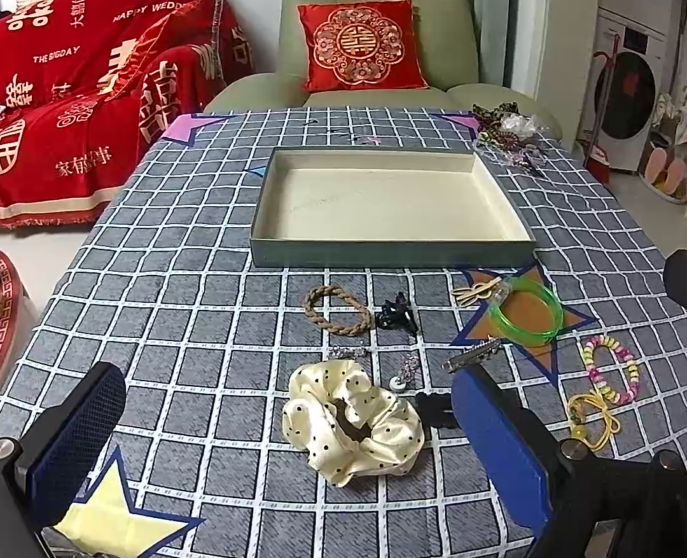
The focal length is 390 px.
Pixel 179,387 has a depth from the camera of 11 inches.
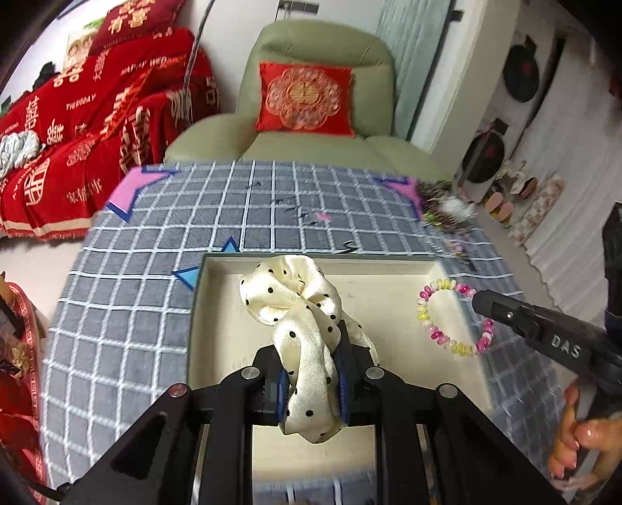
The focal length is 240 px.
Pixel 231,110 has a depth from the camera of 51 inches.
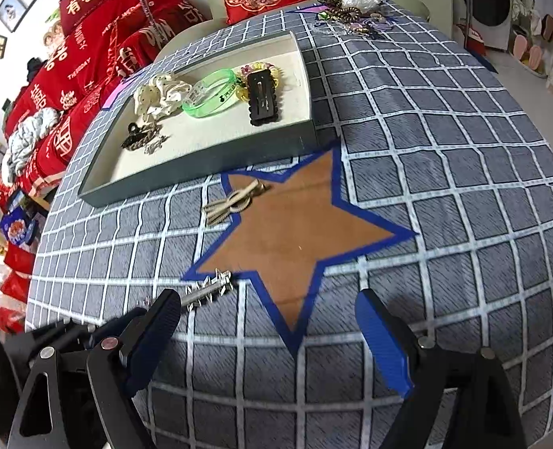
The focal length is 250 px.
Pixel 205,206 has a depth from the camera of 8 inches.
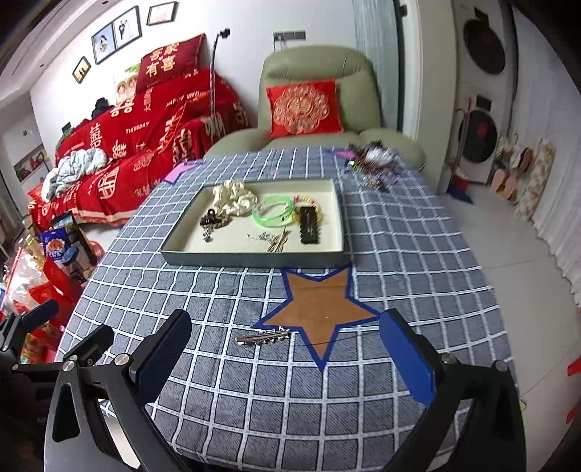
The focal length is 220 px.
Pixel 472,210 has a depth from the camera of 48 inches.
